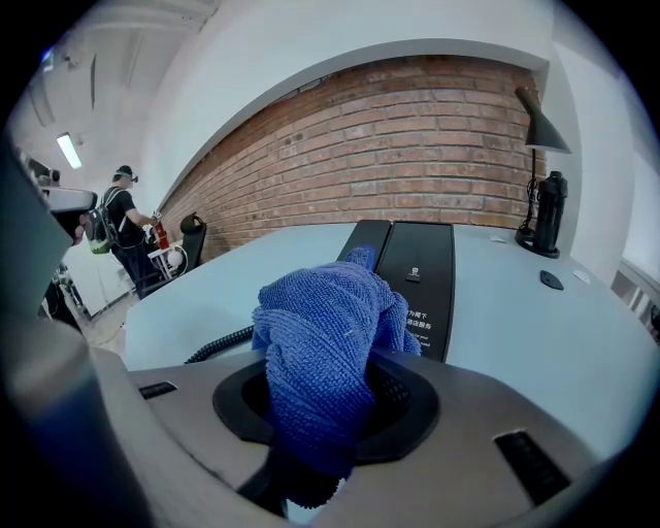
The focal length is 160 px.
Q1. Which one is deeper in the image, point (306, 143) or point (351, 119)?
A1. point (306, 143)

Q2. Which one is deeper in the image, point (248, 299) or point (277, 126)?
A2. point (277, 126)

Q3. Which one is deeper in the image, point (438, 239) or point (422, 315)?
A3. point (438, 239)

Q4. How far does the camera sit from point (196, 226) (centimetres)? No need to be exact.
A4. 109

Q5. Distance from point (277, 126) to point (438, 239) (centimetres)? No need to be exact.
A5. 92

